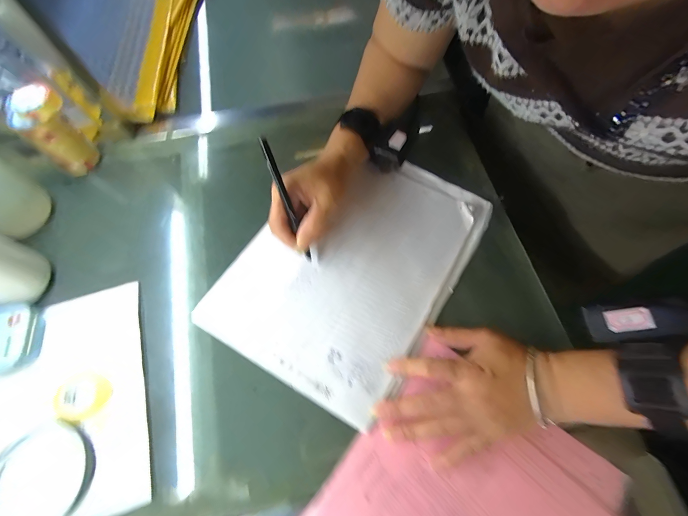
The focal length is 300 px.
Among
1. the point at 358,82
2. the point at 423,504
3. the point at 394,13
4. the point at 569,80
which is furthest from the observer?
the point at 358,82

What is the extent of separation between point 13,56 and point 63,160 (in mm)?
110

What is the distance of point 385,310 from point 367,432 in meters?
0.12

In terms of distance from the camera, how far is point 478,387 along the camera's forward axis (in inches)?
10.82

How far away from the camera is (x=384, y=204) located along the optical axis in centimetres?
38.4

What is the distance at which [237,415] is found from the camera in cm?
31.1

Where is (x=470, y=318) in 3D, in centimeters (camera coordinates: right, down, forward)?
(20.7, 9.9, 49.6)

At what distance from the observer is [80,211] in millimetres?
410

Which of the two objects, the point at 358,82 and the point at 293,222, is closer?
the point at 293,222

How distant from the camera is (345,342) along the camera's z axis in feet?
1.04

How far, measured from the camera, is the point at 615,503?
0.27 metres

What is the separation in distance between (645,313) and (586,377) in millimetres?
67

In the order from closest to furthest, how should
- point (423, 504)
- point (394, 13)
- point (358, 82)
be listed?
point (423, 504) < point (394, 13) < point (358, 82)

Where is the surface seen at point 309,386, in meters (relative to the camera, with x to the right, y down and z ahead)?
(-0.034, 0.127, 0.302)

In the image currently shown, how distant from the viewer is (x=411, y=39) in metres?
0.38

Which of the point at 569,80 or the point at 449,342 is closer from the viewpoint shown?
the point at 569,80

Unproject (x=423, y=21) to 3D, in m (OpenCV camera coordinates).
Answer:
(0.077, -0.228, 0.293)

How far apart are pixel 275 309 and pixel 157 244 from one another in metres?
0.34

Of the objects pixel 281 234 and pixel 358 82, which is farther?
pixel 358 82

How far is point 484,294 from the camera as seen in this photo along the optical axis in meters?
0.50

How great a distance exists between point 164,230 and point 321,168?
386 mm

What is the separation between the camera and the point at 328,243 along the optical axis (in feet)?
1.17

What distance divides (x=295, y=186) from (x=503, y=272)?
0.38m
